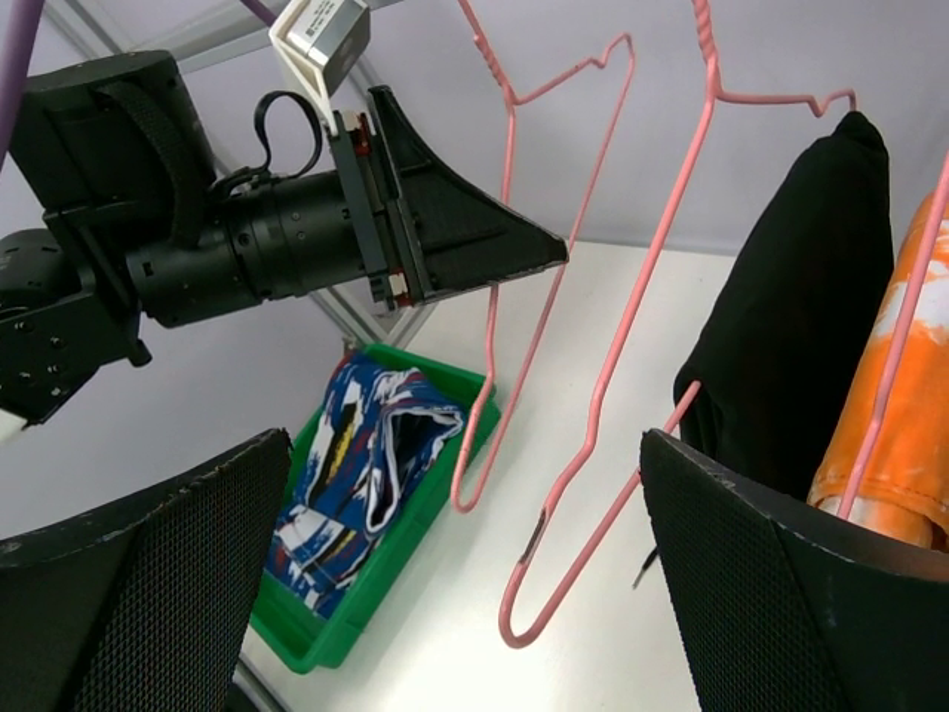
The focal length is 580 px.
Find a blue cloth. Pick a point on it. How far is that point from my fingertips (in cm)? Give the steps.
Where the fingertips would meet: at (459, 440), depth: about 14.9 cm
Blue cloth: at (387, 422), depth: about 63.0 cm
Ahead = object depth - fingertip depth = 63.0 - 14.9 = 48.1 cm
Right of the fingertips: about -9.0 cm
Down from the fingertips: about 4.6 cm
Distance = sqrt(ahead^2 + right^2 + down^2) = sqrt(48.1^2 + (-9.0)^2 + 4.6^2) = 49.2 cm
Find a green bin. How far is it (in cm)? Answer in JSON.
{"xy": [307, 641], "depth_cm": 62.4}
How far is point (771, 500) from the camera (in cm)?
9.8
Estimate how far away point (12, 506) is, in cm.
64.4
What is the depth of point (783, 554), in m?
0.082
